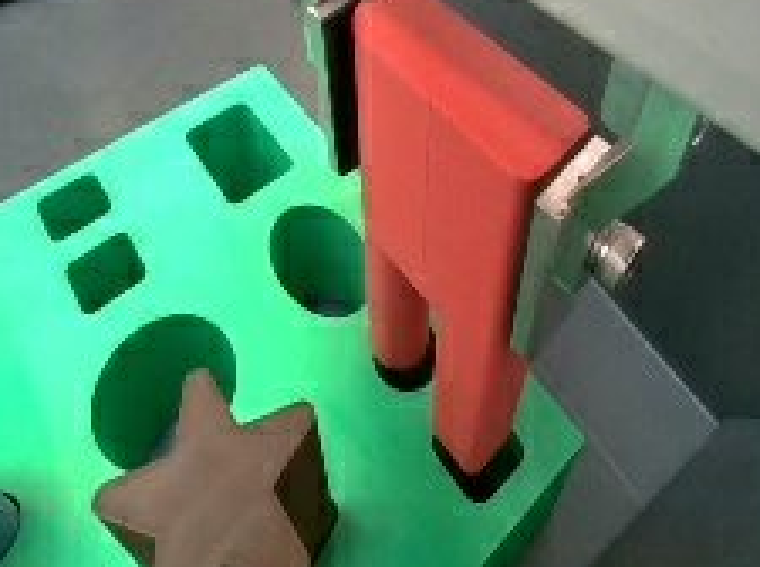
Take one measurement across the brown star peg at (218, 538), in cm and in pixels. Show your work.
Physical size ≈ 5.2 cm
Endpoints: (147, 565), (328, 498)
Size in pixels = √((328 − 147)² + (565 − 498)²) = 193 px
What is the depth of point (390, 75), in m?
0.122
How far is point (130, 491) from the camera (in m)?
0.124
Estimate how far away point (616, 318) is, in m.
0.280
